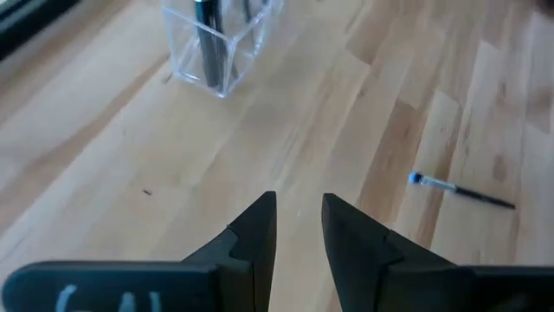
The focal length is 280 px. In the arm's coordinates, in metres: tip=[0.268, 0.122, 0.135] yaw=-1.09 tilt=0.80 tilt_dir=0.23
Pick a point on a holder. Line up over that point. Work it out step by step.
Holder: at (219, 45)
Going straight down, the gripper lands at: (251, 247)
Gap right in the image: about -0.042 m
Gap up in the image: about 0.151 m
Image right, in the arm's axes = (cos(yaw), sin(yaw)) = (cos(-1.09), sin(-1.09)) = (0.462, -0.887)
Image up, in the arm's axes = (-sin(yaw), cos(yaw)) = (0.887, 0.462)
Move = gap right * image right + gap up * image up = -0.042 * (0.462, -0.887) + 0.151 * (0.887, 0.462) = (0.115, 0.107) m
New position = tip + move = (0.268, 0.122) + (0.115, 0.107) = (0.383, 0.229) m
Distance to move = sqrt(0.115^2 + 0.107^2) = 0.157 m
Lined up before moving (within 0.02 m)? 0.157 >= 0.02, so no
